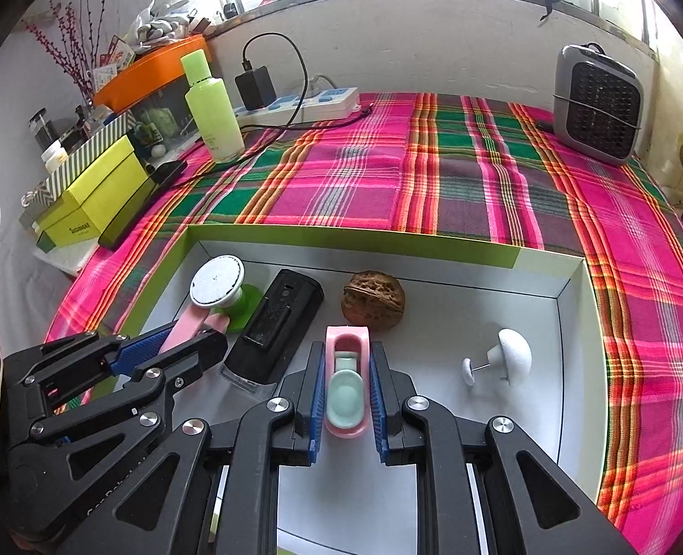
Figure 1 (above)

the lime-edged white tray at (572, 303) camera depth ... 103 millimeters
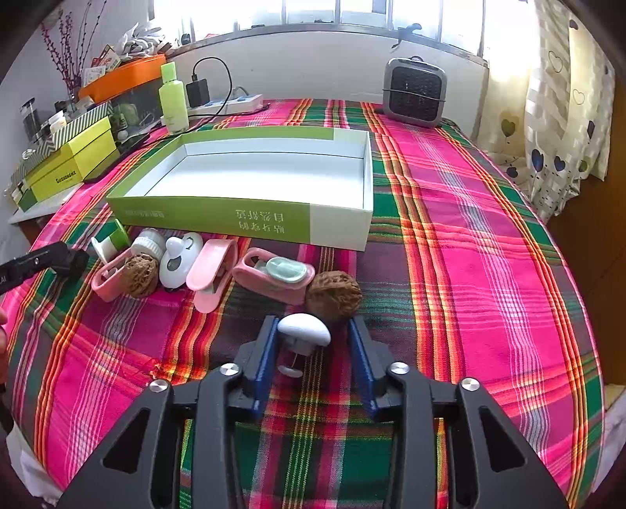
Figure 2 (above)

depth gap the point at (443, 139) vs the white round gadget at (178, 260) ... 202 millimeters
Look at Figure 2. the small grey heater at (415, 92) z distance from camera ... 327 millimeters
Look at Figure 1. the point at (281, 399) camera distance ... 81 millimeters
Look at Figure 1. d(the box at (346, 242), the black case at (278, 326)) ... 54 millimeters
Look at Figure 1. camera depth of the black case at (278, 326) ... 126 millimeters
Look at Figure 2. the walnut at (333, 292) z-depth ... 119 millimeters
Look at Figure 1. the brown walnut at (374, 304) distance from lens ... 123 millimeters
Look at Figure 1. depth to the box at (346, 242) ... 143 millimeters
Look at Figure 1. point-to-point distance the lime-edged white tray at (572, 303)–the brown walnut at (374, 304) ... 102 millimeters
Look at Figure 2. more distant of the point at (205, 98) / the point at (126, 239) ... the point at (205, 98)
